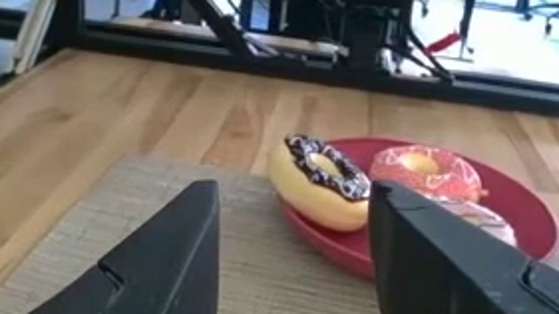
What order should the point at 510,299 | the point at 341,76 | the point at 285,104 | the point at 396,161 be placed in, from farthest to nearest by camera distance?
the point at 341,76
the point at 285,104
the point at 396,161
the point at 510,299

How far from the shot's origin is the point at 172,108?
641 mm

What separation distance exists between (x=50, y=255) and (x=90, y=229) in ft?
0.119

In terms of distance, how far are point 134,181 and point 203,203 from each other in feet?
1.351

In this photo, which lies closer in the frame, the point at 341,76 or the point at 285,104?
the point at 285,104

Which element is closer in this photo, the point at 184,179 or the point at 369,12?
the point at 184,179

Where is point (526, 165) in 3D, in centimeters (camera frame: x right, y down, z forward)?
(22.8, 0.7, 61.2)

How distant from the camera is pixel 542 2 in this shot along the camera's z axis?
3779 mm

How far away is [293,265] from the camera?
421 millimetres

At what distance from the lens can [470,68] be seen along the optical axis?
2.669 feet

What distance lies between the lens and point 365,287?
0.408 metres

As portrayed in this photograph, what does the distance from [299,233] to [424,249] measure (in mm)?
358

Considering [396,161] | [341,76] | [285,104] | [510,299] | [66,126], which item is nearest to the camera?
[510,299]

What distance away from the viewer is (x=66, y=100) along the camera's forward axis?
0.626 m

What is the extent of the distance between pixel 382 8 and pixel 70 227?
0.452 m

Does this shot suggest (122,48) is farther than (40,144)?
Yes

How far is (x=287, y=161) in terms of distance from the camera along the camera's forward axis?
1.529 feet

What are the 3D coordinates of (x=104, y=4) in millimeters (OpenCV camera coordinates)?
(-231, -201, 829)

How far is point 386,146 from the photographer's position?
55.0 centimetres

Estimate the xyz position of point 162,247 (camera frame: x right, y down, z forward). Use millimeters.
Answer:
(-14, 11, 80)

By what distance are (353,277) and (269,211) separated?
0.089m

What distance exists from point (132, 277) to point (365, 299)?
34.1 centimetres

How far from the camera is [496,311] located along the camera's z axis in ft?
0.220
